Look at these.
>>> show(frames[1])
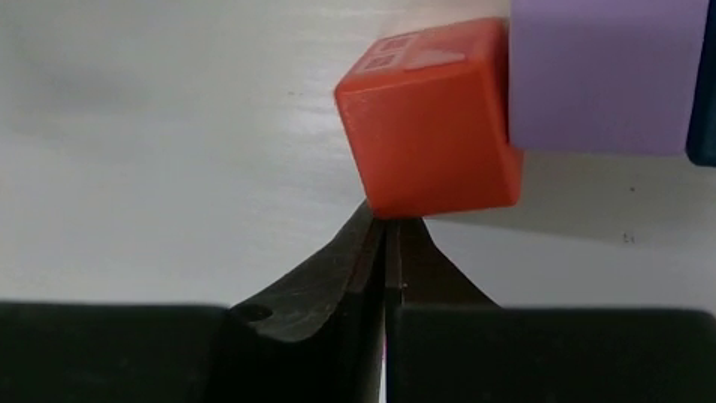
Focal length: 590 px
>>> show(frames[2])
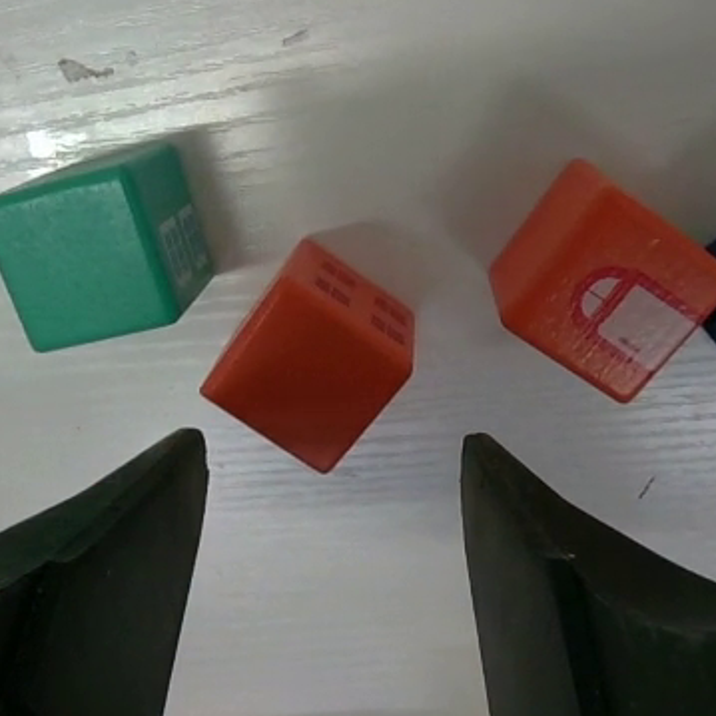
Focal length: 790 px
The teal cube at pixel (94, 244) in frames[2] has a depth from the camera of 5 inches.
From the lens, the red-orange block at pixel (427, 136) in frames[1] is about 4 inches away.
